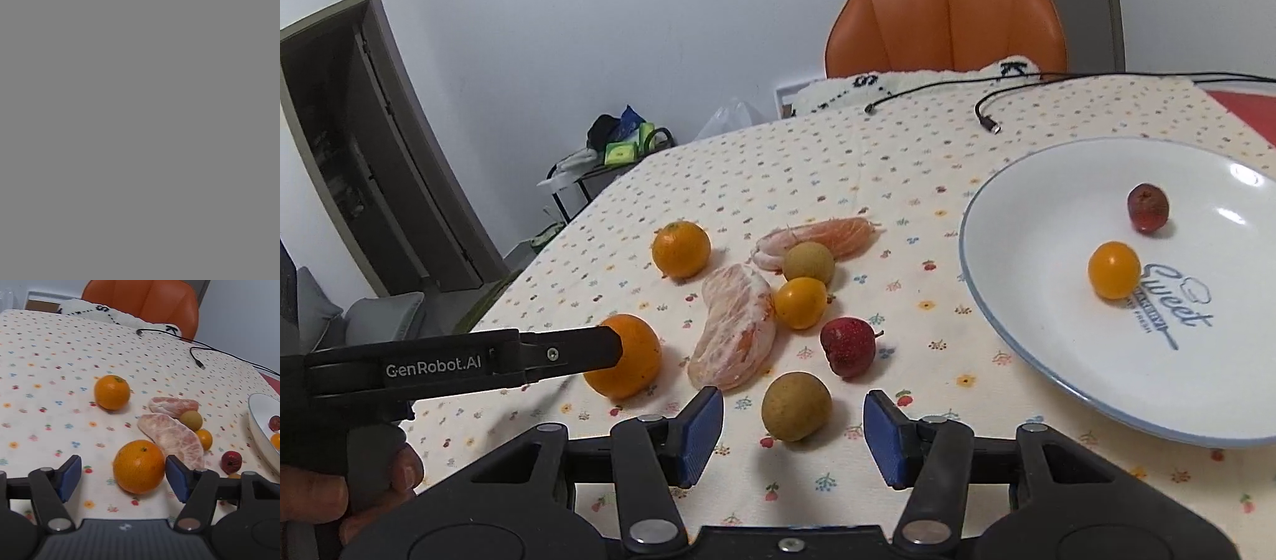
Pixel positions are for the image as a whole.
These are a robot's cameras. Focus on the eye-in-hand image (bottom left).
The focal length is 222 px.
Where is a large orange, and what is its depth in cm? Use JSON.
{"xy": [139, 466], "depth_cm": 15.1}
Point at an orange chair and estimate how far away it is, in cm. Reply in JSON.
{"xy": [145, 292], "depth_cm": 83.3}
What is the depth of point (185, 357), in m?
0.461
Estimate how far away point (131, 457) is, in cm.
15.5
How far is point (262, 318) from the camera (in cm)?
105.5
